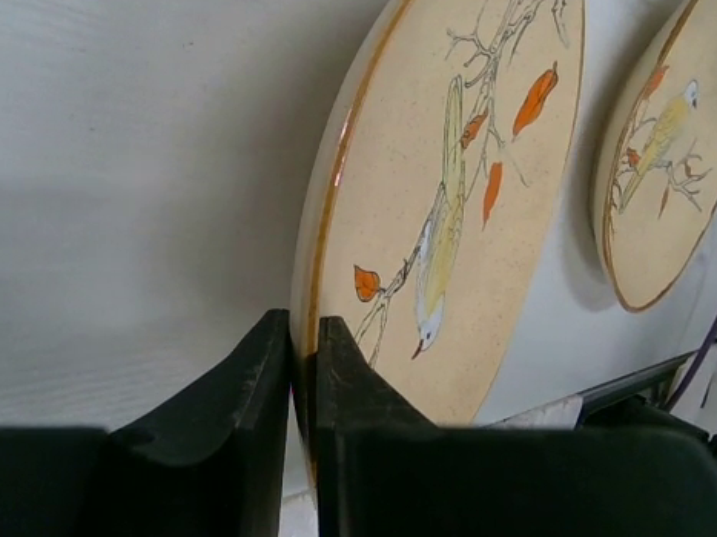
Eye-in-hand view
Prompt: Given point x=134, y=356 and point x=587, y=378, return the one farther from the camera.
Response: Looks like point x=587, y=378.

Prompt: Distance of point x=504, y=187 from the lens? A rough figure will do.
Response: Roughly 0.23 metres.

Prompt: how about point x=111, y=226, is it farther than 0.2 metres from the camera
(yes/no)
Response: No.

Prompt: Distance, point x=117, y=181 to point x=587, y=378? A rough figure will do.
Response: Around 0.38 metres, point to point.

Prompt: Could you check if point x=117, y=181 is closer to the camera than 0.3 metres? (yes/no)
Response: Yes.

